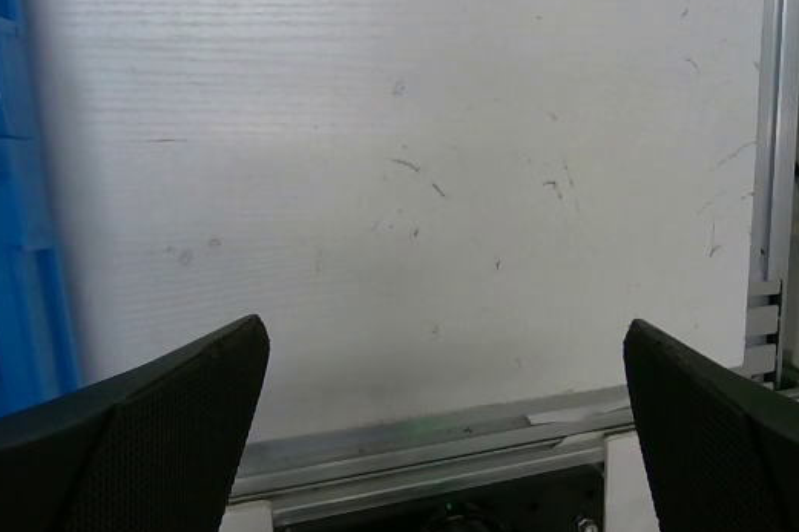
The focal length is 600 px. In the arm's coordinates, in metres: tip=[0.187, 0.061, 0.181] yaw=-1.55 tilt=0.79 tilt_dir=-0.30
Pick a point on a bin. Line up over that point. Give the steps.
Bin: at (9, 197)
Spot straight below the gripper: (356, 249)
Offset right in the picture: about -0.130 m
Offset up in the picture: about 0.030 m
Picture right, in the arm's axes = (cos(yaw), sin(yaw)) = (cos(-1.55), sin(-1.55)) = (0.021, -1.000)
Picture up, in the arm's axes = (-sin(yaw), cos(yaw)) = (1.000, 0.021)
Move = offset right * picture right + offset up * picture up = -0.130 * (0.021, -1.000) + 0.030 * (1.000, 0.021) = (0.027, 0.131) m
Goal = tip + move = (0.187, 0.061) + (0.027, 0.131) = (0.214, 0.192) m
Length of the move = sqrt(0.027^2 + 0.131^2) = 0.134 m
Lined up to begin with (within 0.02 m)? 0.134 >= 0.02, so no
